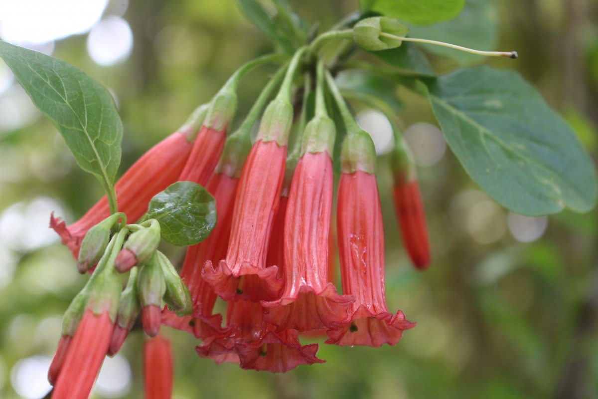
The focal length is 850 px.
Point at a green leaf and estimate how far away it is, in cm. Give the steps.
Location: (184, 213)
Endpoints: (152, 198), (213, 227)
Size in pixels = √((213 - 152)² + (227 - 198)²) = 68 px
Actual size ≈ 1.4 cm
Distance from the camera = focal length × actual size / size in pixels = 850 × 1.4 / 68 = 17.5 cm
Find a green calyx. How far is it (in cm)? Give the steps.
Location: (174, 288)
Endpoints: (158, 251), (185, 315)
Size in pixels = √((185 - 158)² + (315 - 251)²) = 69 px
Actual size ≈ 1.3 cm
Distance from the camera = focal length × actual size / size in pixels = 850 × 1.3 / 69 = 16.0 cm
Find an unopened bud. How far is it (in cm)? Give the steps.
Location: (125, 313)
Endpoints: (113, 355), (137, 269)
Size in pixels = √((137 - 113)² + (355 - 269)²) = 89 px
Actual size ≈ 1.7 cm
Distance from the camera = focal length × actual size / size in pixels = 850 × 1.7 / 89 = 16.2 cm
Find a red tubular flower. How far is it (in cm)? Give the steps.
Location: (364, 250)
Endpoints: (355, 131), (369, 345)
Size in pixels = √((369 - 355)² + (345 - 131)²) = 214 px
Actual size ≈ 4.7 cm
Distance from the camera = focal length × actual size / size in pixels = 850 × 4.7 / 214 = 18.7 cm
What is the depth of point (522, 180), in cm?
21.3
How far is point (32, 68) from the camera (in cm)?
17.5
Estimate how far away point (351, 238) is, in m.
0.188
